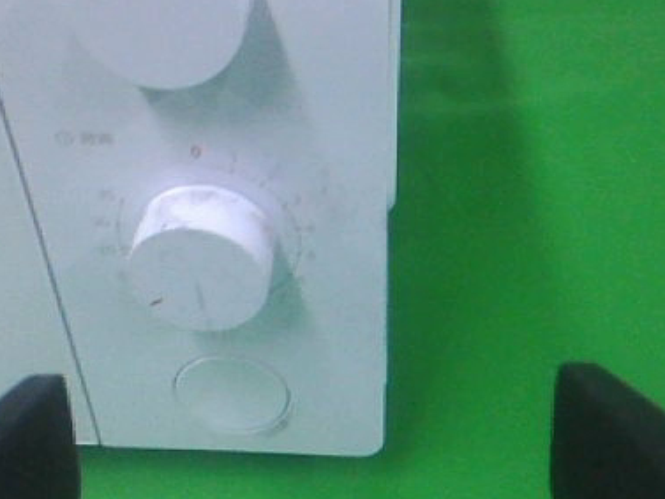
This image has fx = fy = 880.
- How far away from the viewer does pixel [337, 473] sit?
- 302mm
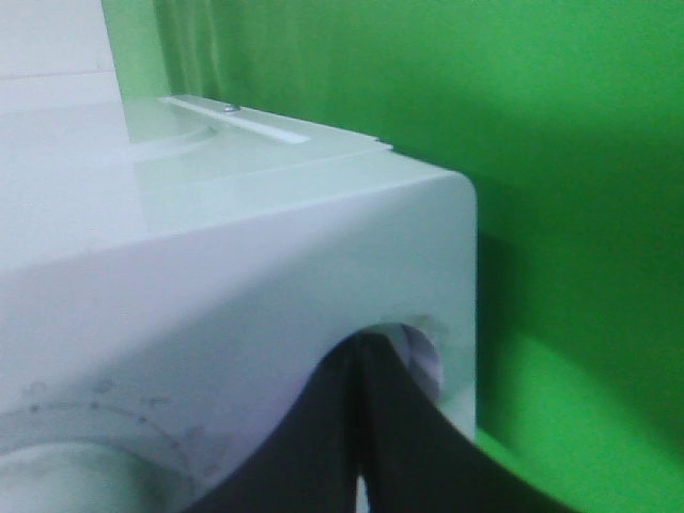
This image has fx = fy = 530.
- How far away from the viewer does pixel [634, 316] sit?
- 104mm
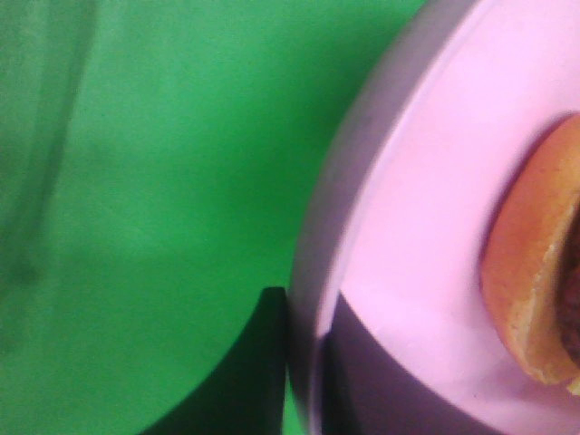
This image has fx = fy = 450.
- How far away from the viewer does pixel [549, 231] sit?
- 132mm
